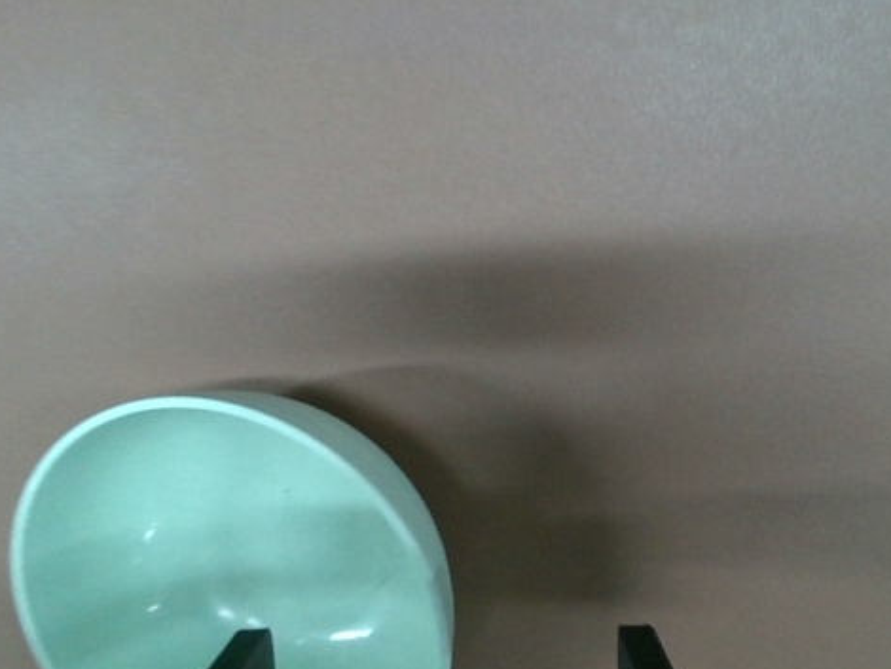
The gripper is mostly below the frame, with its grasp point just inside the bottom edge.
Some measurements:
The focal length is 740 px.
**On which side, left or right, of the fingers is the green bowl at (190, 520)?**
Left, judging by the image.

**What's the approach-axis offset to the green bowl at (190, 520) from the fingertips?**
It's 87 millimeters.

